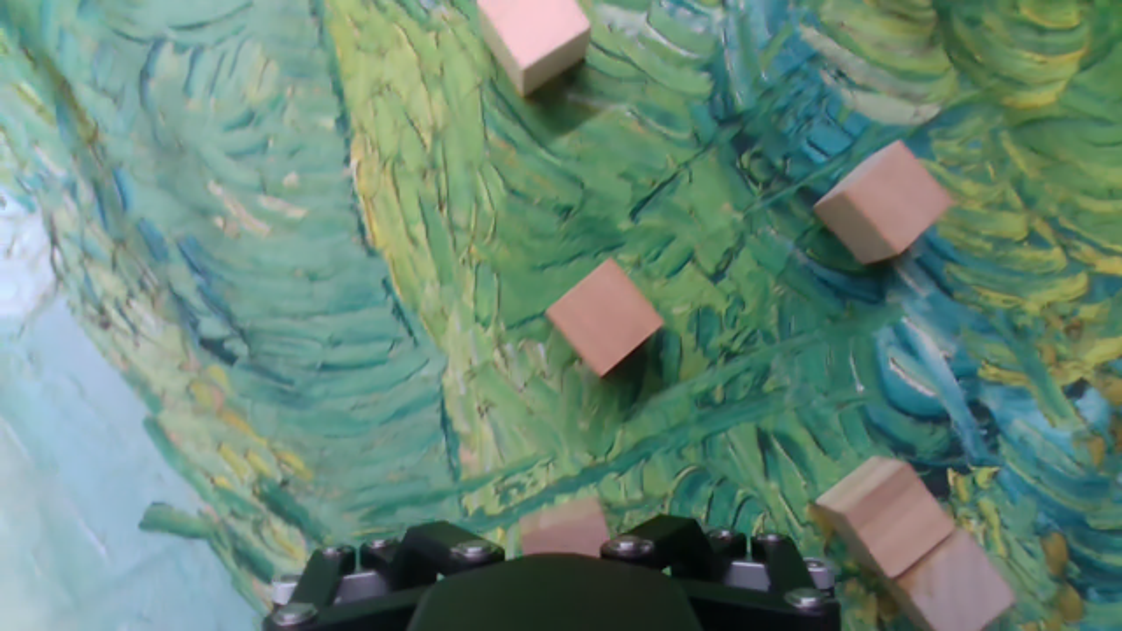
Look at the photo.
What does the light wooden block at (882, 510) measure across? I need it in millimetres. 33 millimetres
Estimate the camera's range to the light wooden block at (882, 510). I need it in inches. 10.9 inches
